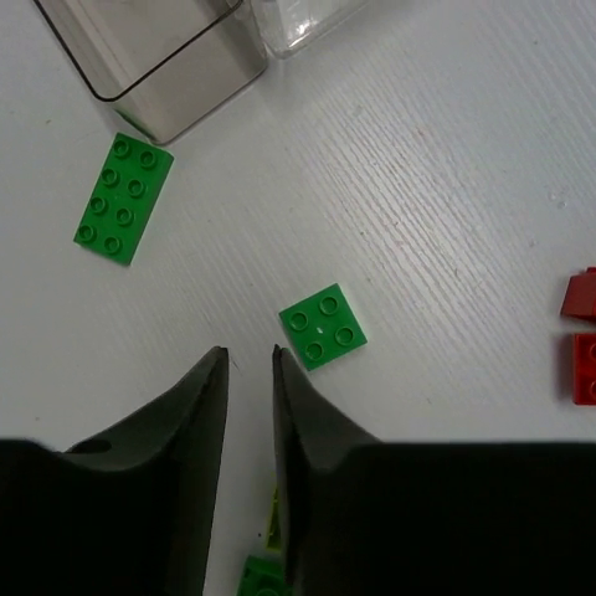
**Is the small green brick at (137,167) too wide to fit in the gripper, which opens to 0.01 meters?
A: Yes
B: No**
A

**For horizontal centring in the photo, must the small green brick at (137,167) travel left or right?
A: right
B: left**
A

